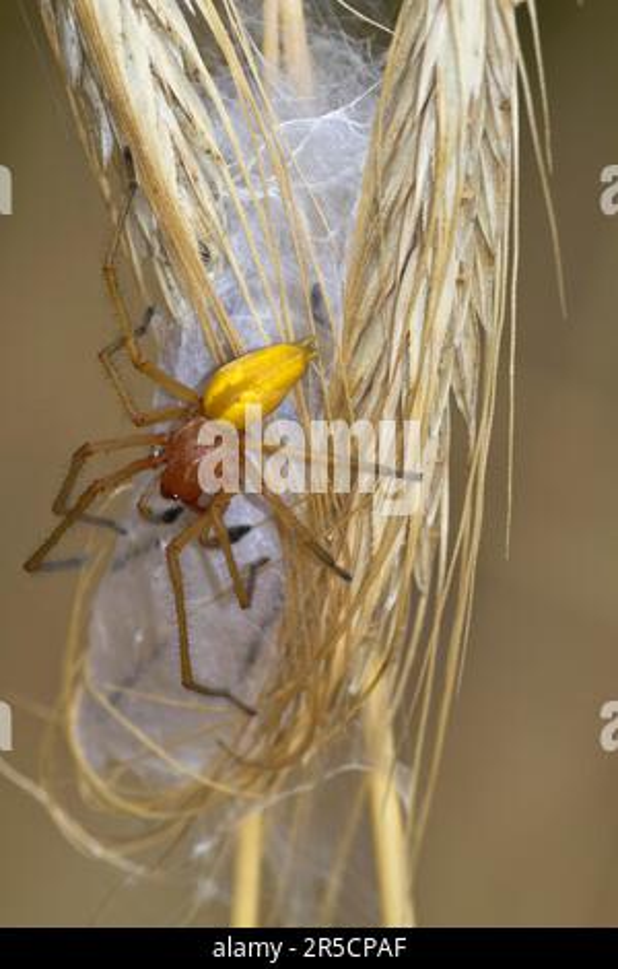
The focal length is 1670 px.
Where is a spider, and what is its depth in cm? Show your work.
Pixel: (186, 456)
Opposite edges: (132, 184), (207, 695)
Size in pixels = √((207 - 132)² + (695 - 184)²) = 516 px
Physical size ≈ 2.2 cm
Distance = focal length × physical size / size in pixels = 1670 × 2.2 / 516 = 7.1 cm
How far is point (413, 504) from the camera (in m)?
0.066
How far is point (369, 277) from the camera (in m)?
0.063
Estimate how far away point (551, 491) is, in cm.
7.9
